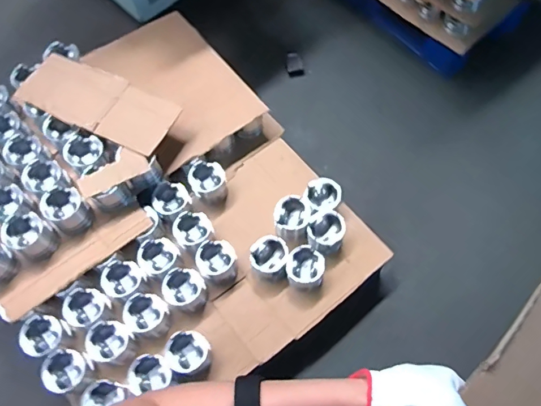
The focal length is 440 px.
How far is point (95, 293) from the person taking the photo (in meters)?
1.300

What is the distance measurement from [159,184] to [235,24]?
0.952 m

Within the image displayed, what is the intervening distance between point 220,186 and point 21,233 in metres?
0.592

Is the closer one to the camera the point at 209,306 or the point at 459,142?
the point at 209,306

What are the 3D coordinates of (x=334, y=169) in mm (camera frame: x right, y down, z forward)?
(266, -137, 1813)

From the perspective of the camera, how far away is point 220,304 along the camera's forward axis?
133.6 cm

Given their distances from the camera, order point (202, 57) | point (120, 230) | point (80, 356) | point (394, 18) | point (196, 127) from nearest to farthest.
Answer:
point (80, 356) < point (120, 230) < point (196, 127) < point (202, 57) < point (394, 18)

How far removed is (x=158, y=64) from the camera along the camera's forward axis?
1.698m

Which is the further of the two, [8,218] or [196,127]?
[196,127]

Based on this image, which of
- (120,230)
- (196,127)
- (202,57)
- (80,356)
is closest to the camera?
(80,356)

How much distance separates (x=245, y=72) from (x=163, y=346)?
1.209 meters

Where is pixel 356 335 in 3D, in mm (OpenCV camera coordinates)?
(293, 452, 1432)

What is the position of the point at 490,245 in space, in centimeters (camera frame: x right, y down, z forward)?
(76.6, 14.7, 145.4)

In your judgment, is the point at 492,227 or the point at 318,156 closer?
the point at 492,227

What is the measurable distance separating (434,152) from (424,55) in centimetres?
47.4

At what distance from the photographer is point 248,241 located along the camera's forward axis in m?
1.444

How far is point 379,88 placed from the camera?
1985 millimetres

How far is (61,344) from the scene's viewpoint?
124.3cm

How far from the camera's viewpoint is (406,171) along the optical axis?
5.798ft

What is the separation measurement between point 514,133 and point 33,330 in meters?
1.881

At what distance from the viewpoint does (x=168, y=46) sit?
1.738 metres

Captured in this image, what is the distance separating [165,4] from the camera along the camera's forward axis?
6.970 feet

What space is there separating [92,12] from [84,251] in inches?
52.34
